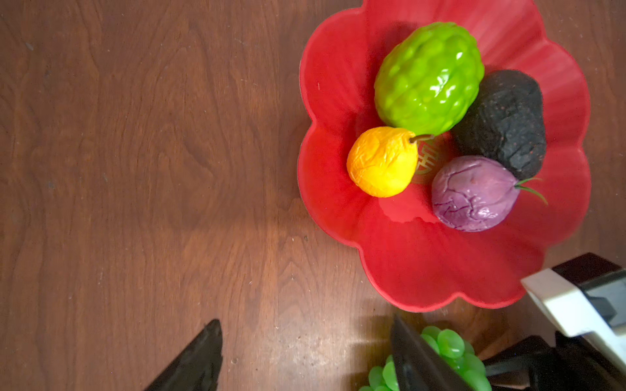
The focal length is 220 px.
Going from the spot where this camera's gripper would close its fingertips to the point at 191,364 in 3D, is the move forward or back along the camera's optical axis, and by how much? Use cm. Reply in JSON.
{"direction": "back", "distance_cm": 2.6}

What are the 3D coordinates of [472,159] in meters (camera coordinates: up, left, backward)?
(0.030, -0.130, -0.174)

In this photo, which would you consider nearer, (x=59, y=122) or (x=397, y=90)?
(x=397, y=90)

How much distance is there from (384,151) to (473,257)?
0.12 metres

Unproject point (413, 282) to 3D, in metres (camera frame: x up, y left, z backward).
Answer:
(-0.058, -0.079, -0.165)

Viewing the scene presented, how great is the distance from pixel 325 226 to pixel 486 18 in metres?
0.22

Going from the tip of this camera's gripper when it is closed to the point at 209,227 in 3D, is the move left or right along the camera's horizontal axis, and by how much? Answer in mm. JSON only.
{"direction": "left", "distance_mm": 86}

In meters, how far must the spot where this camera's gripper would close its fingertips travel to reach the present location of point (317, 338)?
0.12

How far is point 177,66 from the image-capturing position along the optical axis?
19.9 cm

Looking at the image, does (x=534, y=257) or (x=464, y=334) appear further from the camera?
(x=464, y=334)

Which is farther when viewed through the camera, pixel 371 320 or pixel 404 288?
pixel 371 320

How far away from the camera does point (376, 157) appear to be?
0.541 feet

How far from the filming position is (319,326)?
19.7 cm

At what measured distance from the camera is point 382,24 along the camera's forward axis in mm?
187

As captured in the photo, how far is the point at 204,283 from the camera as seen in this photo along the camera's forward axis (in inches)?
7.48

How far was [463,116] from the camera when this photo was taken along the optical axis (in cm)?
18.8

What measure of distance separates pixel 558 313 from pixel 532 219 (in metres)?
0.07

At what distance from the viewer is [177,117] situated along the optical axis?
0.644ft

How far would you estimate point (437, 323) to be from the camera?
208 mm

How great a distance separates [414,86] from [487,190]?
0.09 m

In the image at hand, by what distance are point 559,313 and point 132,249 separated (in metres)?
0.31

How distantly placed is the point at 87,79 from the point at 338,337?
307 millimetres

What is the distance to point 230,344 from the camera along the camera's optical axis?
0.19m

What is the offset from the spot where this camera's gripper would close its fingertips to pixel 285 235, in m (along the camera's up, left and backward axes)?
(0.020, 0.020, -0.105)

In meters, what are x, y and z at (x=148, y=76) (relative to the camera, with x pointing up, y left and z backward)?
(0.104, 0.143, -0.196)
